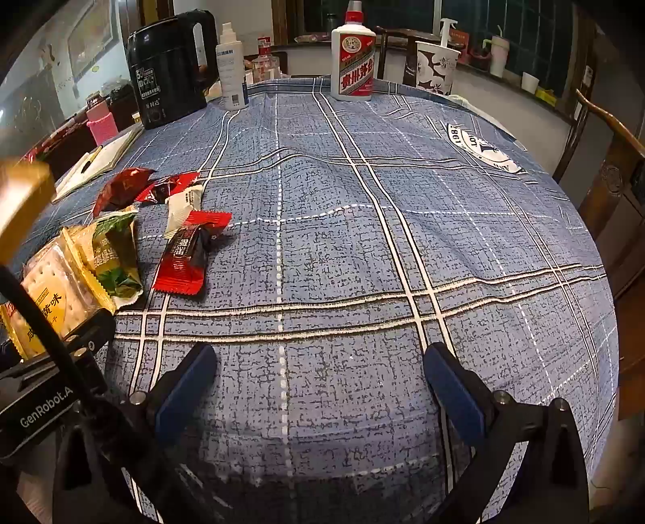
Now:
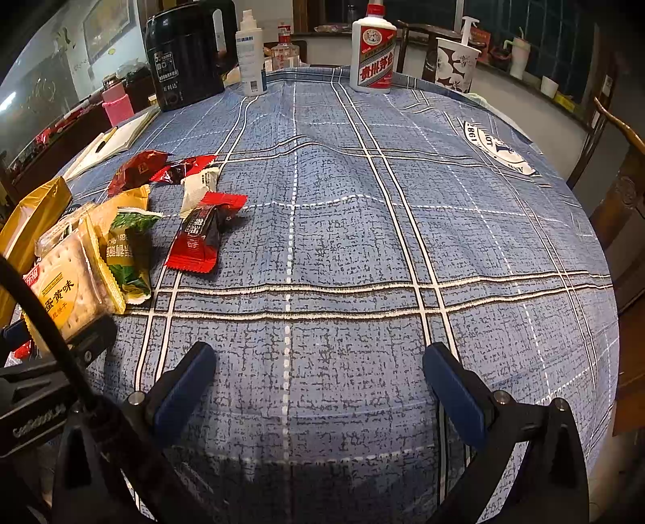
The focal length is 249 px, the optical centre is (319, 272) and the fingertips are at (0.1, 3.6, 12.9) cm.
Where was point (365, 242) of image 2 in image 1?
[354, 254]
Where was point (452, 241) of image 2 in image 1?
[444, 243]
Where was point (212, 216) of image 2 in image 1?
[197, 236]
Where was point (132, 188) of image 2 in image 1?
[118, 208]
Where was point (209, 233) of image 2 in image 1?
[195, 254]
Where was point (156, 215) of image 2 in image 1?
[141, 235]
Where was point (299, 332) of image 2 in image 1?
[294, 351]
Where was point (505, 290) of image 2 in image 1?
[499, 292]
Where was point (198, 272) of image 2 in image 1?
[186, 294]
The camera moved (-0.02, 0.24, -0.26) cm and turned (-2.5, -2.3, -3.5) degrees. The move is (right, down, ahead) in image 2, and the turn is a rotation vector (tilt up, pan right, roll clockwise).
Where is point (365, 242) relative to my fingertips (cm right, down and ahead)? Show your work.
In image 1: (354, 254)
Lens distortion: small
Without the rotation = (354, 254) rotated by (2.5, 2.3, 3.5) degrees = (366, 245)
Shift in y = 245 - 242 = 3 px, too small to triangulate
Depth ≈ 14.7 cm
Right of the camera = (x - centre x) × depth / focal length = (365 - 319) × 14.7 / 249 = 2.7 cm
Down from the camera = (y - centre y) × depth / focal length = (242 - 272) × 14.7 / 249 = -1.8 cm
Offset = (right, down, depth) - fingertips = (2.7, -1.8, 14.7) - (0.1, 3.6, 12.9) = (2.6, -5.4, 1.8) cm
Between the fingers? no
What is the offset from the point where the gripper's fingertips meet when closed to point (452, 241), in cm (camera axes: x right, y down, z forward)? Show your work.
In image 1: (444, 243)
Lens distortion: too large to triangulate
Depth ≈ 15.1 cm
Right of the camera ≈ 9.0 cm
Down from the camera ≈ -2.1 cm
Offset = (right, down, depth) - fingertips = (9.0, -2.1, 15.1) - (0.1, 3.6, 12.9) = (8.9, -5.7, 2.2) cm
Between the fingers? no
